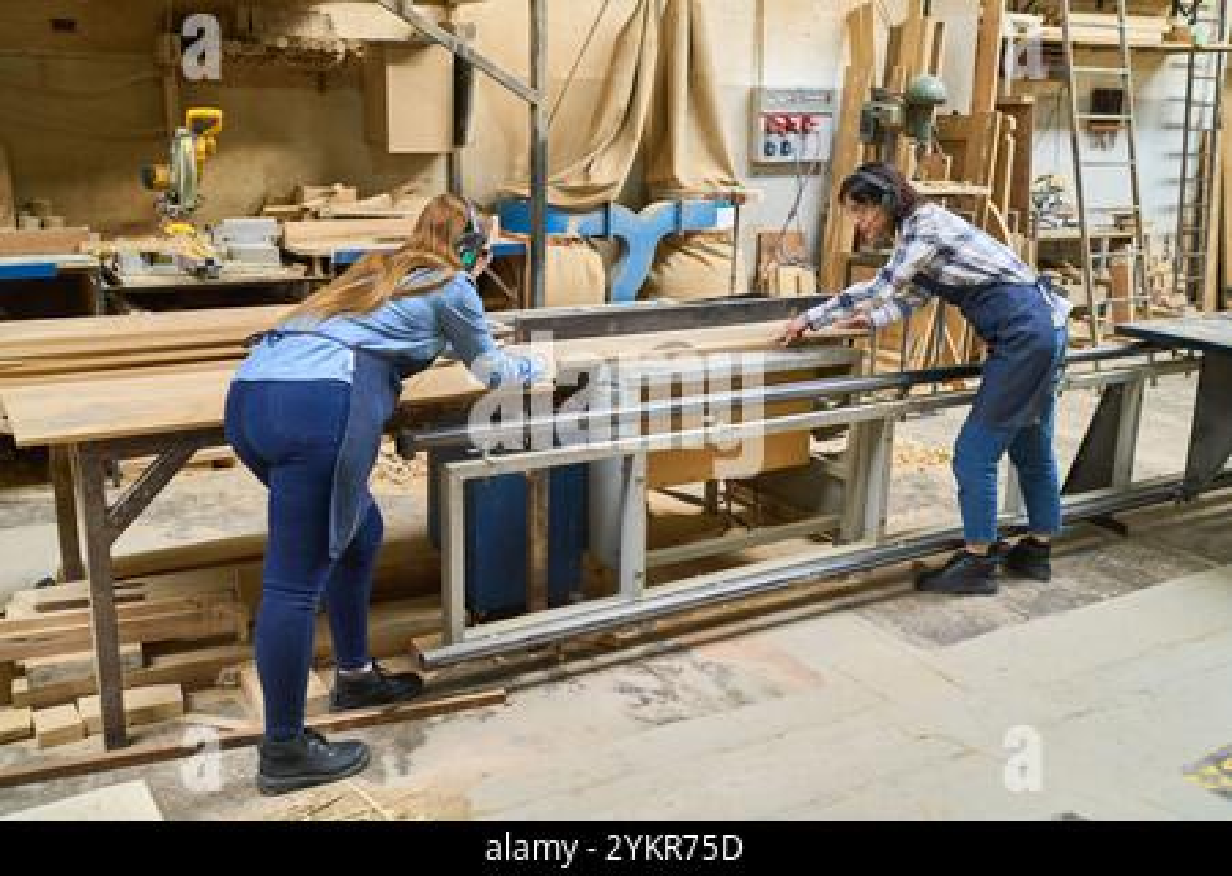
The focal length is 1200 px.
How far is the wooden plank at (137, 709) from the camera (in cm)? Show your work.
Edge pixels: (79, 716), (184, 697)
Real span ≈ 25.4 cm
Apparent span = sqrt((184 - 79)^2 + (716 - 697)^2) = 107 px
Depth = focal length * real span / apparent span = 1200 * 25.4 / 107 = 284.9 cm
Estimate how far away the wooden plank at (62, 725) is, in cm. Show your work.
Edge pixels: (34, 737), (85, 725)
Real span ≈ 12.1 cm
Apparent span = sqrt((85 - 34)^2 + (737 - 725)^2) = 52 px
Depth = focal length * real span / apparent span = 1200 * 12.1 / 52 = 279.2 cm
